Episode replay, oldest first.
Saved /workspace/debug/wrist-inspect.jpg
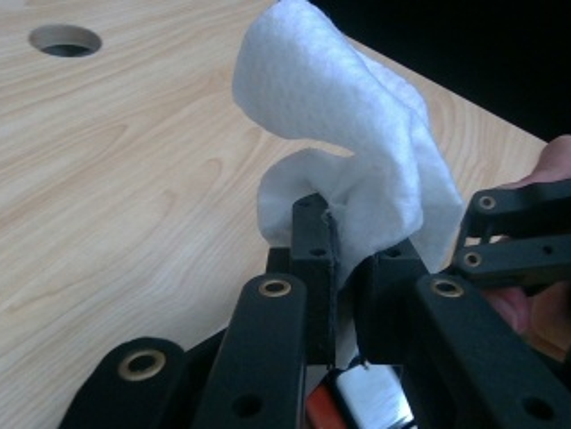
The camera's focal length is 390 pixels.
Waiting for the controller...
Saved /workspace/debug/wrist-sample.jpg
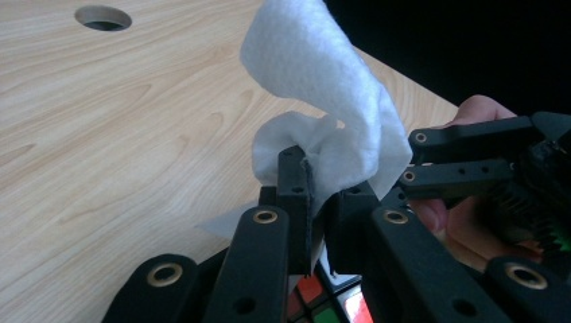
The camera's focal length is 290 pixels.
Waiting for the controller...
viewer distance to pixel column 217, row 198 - 203 mm
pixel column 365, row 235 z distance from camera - 78 mm
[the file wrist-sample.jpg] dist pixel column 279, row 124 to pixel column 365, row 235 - 50 mm
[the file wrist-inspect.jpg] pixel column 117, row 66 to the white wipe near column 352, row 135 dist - 271 mm
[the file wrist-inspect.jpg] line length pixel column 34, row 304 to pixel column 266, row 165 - 155 mm
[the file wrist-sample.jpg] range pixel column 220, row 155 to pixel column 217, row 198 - 39 mm
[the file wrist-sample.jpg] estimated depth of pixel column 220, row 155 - 228 mm
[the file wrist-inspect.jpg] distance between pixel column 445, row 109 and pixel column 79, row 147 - 327 mm
